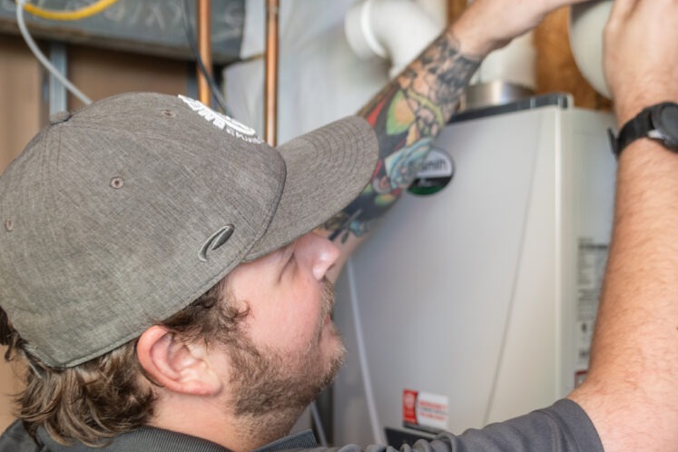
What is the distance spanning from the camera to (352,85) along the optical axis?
180 centimetres

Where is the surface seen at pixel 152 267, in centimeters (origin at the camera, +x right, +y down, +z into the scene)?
(-16, 4, 74)

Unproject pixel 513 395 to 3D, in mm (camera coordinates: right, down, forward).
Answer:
(240, 233, 1123)

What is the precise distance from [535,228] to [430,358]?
0.96 feet

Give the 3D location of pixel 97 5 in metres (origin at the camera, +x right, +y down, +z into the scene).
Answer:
(-0.40, -0.37, 1.50)

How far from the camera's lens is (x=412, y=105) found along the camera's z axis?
3.78ft

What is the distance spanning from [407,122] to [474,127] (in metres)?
0.11

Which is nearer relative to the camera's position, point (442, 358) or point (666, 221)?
point (666, 221)

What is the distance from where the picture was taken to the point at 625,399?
683 millimetres

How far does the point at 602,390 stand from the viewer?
0.70 metres

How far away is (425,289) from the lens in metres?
1.28

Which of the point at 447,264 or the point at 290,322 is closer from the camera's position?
the point at 290,322

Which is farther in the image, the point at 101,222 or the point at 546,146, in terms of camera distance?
the point at 546,146

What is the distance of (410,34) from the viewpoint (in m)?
1.44

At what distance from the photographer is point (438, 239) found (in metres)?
1.26

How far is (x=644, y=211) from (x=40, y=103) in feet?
5.45

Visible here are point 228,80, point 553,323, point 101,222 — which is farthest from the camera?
point 228,80

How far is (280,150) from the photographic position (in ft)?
3.11

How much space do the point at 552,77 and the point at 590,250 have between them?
1.55 ft

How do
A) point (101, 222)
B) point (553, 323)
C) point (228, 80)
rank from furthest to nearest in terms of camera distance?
point (228, 80) → point (553, 323) → point (101, 222)

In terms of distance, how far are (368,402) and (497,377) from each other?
1.07ft

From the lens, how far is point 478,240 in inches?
46.7

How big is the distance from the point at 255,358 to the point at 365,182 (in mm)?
221
